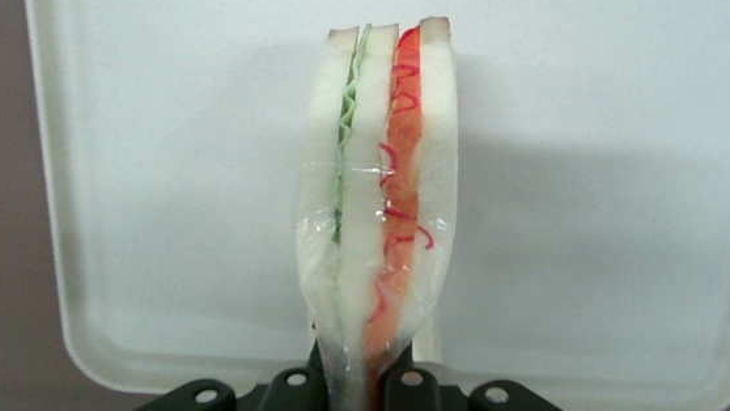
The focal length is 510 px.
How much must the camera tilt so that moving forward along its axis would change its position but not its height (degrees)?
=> 72
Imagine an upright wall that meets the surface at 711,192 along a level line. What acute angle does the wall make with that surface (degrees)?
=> 90
